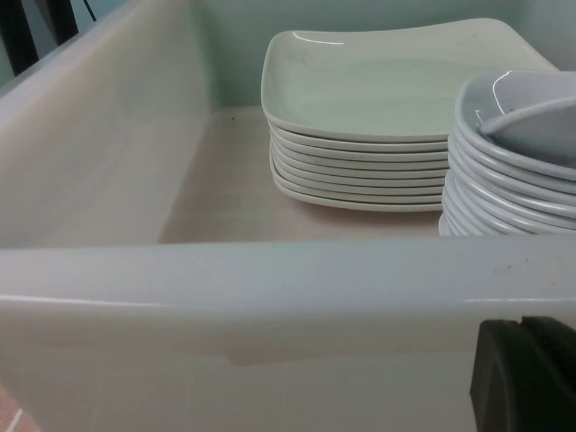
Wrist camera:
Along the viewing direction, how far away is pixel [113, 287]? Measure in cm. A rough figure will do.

14

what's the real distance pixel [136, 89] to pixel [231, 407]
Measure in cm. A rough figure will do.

28

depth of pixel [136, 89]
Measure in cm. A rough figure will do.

39

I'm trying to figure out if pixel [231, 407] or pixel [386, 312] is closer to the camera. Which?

pixel [386, 312]

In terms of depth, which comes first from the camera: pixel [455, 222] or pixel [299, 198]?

pixel [455, 222]

